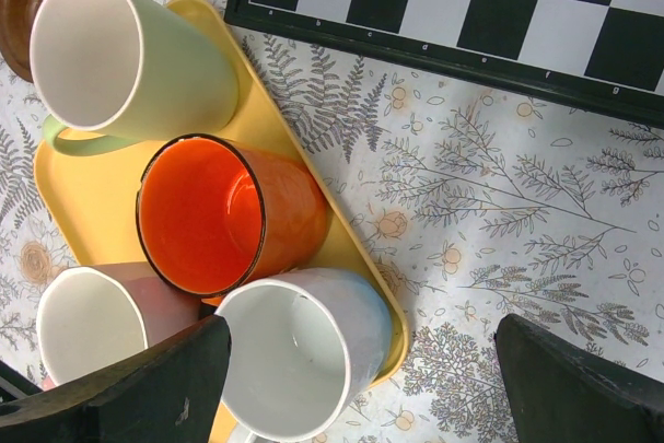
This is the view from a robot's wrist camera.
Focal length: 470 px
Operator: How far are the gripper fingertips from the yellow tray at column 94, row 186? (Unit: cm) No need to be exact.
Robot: 34 centimeters
